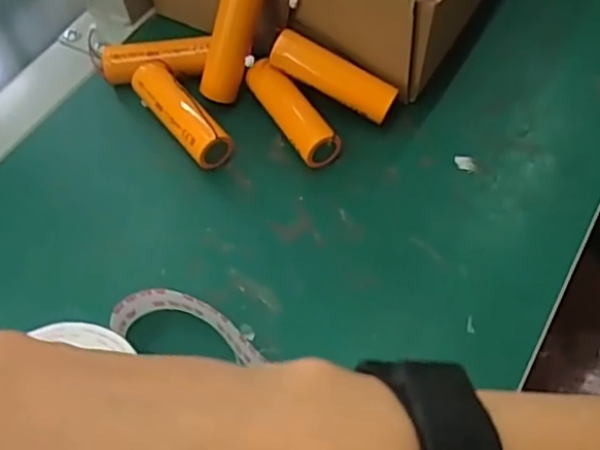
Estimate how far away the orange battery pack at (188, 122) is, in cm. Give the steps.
Edges: (138, 67), (225, 163)
True size ≈ 7.1 cm
Size in pixels = √((225 − 138)² + (163 − 67)²) = 130 px
Focal length ≈ 660 px
Depth = focal length × true size ÷ size in pixels = 660 × 7.1 ÷ 130 = 36.0 cm
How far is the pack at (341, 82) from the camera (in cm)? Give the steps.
Edges: (274, 43), (390, 107)
True size ≈ 7.3 cm
Size in pixels = √((390 − 274)² + (107 − 43)²) = 132 px
Depth = focal length × true size ÷ size in pixels = 660 × 7.3 ÷ 132 = 36.5 cm
